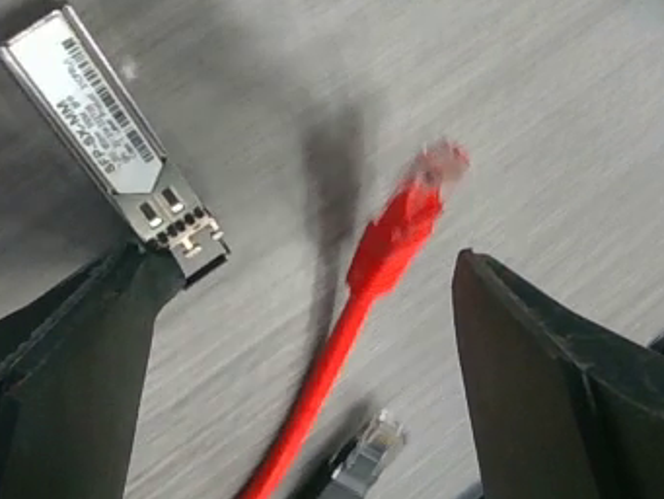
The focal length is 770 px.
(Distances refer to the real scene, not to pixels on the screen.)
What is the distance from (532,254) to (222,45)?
127mm

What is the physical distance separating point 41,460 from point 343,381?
13.2cm

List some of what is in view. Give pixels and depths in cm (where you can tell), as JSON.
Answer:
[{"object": "black cable", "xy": [347, 457]}, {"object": "red cable", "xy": [386, 252]}, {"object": "sfp module", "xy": [104, 129], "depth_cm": 12.4}]

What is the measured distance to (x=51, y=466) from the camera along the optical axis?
9.4 cm

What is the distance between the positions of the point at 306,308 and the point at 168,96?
72mm

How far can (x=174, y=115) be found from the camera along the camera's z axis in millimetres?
142

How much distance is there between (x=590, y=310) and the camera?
267 mm

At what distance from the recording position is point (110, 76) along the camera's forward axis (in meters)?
0.121

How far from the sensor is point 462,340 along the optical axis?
145 mm

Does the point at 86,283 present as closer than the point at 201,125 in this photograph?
Yes

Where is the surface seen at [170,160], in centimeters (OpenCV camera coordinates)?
(-2.8, -1.6, 13.3)

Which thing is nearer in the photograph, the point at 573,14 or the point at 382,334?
the point at 573,14

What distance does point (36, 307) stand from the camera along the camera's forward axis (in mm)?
109

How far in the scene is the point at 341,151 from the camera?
0.168 m

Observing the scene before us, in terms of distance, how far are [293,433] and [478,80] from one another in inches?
4.14

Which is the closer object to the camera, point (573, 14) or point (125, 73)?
point (125, 73)

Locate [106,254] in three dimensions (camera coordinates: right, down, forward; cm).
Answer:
(-4.2, 0.1, 14.1)

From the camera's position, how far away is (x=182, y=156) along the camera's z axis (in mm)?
148
